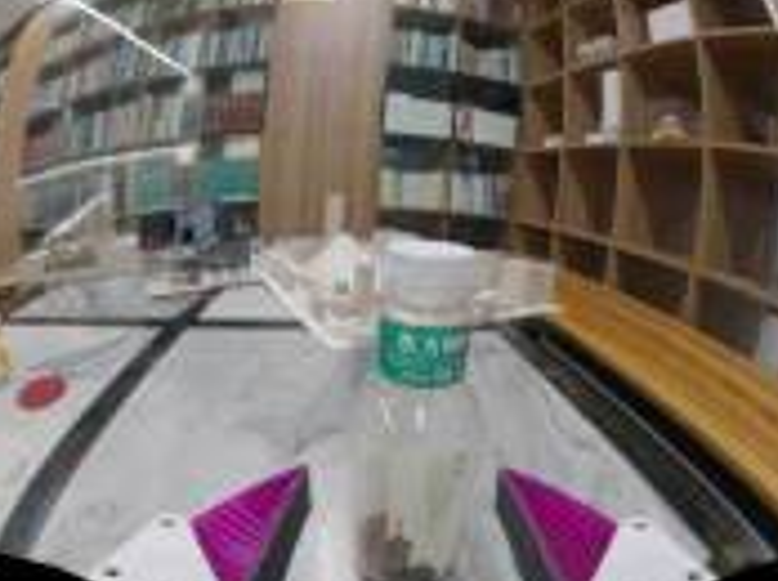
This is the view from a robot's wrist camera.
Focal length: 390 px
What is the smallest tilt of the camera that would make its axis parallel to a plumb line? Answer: About 75 degrees.
